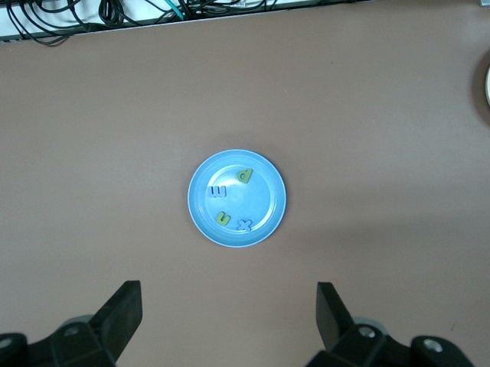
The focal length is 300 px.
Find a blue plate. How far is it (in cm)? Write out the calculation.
Position in the image: (237, 190)
Edges: (202, 233), (271, 164)
Span in pixels = sqrt((271 - 202)^2 + (233 - 164)^2) = 98 px
Physical span: about 20.0 cm
Depth = focal length * physical span / span in pixels = 300 * 20.0 / 98 = 61.2 cm
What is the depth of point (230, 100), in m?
0.62
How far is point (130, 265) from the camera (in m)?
0.64
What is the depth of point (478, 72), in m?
0.60
